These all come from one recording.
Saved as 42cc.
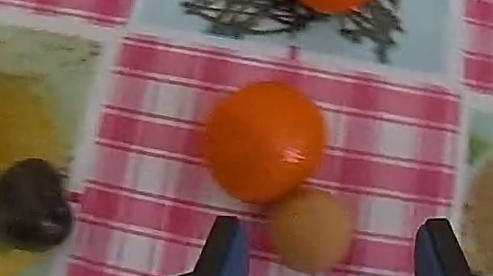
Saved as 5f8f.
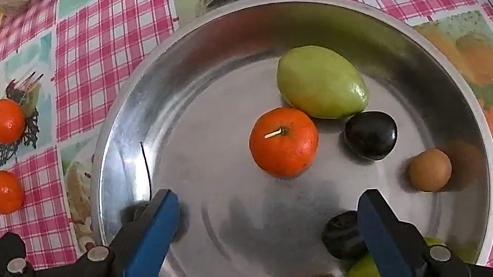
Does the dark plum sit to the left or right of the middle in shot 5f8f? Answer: Right
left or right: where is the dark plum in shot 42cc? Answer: Left
